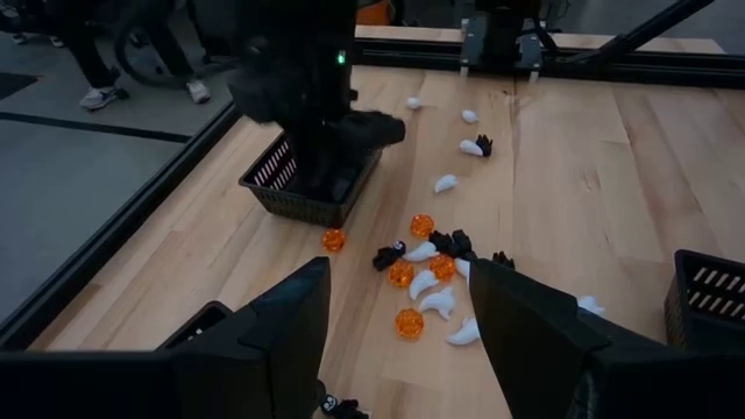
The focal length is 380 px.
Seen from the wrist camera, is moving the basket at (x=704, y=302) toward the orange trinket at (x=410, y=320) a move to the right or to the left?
left
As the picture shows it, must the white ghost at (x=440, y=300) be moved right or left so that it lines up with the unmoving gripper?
left
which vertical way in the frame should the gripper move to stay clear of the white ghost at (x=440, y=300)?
up
